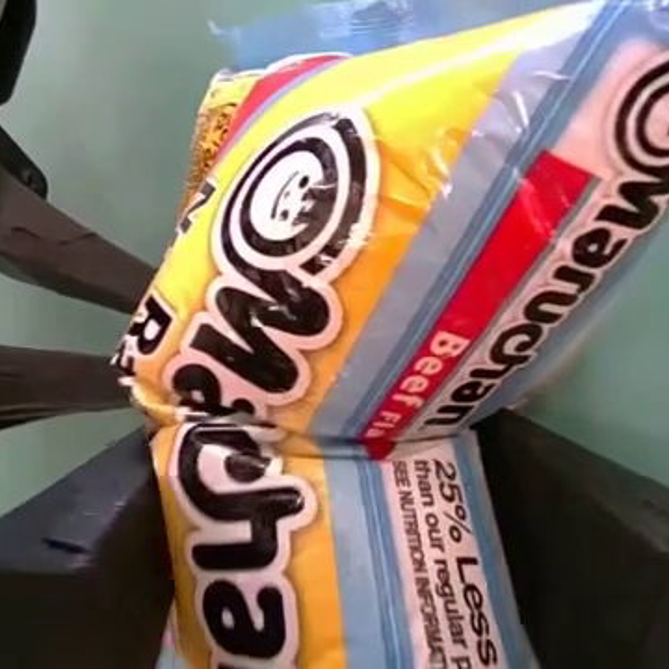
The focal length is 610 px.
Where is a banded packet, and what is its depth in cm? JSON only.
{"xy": [337, 549], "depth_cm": 7.1}
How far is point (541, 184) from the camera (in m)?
0.062
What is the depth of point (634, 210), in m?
0.064
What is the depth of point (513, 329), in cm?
7.1
